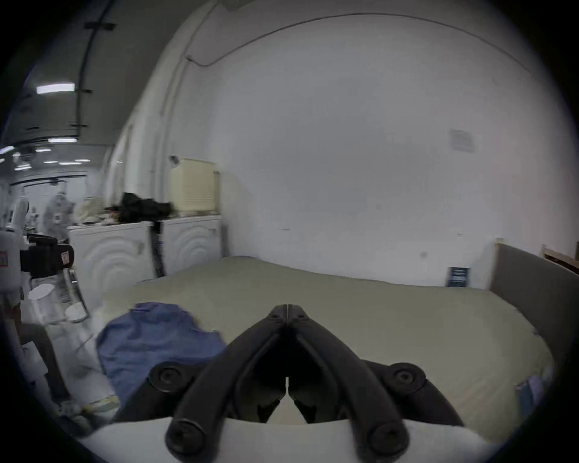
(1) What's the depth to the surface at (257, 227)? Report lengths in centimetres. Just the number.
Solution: 140.9
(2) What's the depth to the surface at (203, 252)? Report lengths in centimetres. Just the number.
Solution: 127.3
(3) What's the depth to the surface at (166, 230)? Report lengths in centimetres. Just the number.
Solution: 96.3
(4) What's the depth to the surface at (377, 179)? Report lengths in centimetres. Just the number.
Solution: 95.5
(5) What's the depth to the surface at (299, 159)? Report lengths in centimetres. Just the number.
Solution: 117.5
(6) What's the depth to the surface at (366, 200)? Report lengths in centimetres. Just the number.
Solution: 100.6
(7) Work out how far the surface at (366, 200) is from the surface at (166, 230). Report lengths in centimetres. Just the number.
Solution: 132.6
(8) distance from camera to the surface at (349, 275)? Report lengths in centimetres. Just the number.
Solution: 110.1
